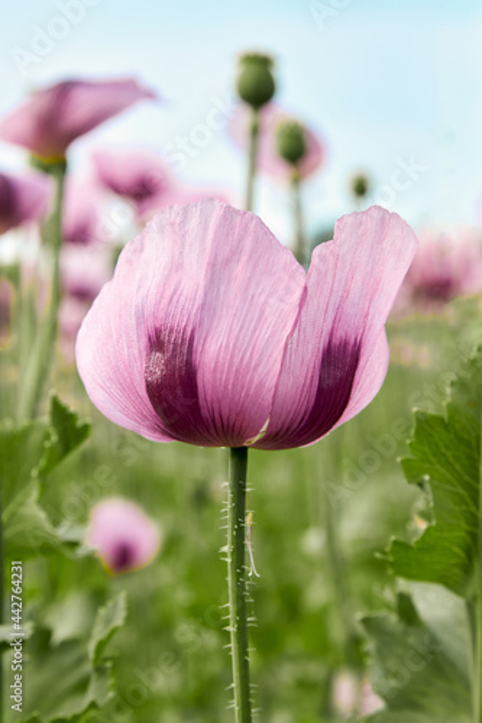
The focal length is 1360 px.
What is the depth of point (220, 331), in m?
0.358
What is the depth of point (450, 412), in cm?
40.6
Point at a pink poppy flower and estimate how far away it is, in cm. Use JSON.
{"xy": [242, 327], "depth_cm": 35.7}
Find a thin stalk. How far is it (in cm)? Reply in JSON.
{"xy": [51, 315], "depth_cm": 62.1}
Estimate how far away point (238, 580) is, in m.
0.355
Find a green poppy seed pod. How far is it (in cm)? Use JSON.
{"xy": [256, 80], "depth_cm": 73.8}
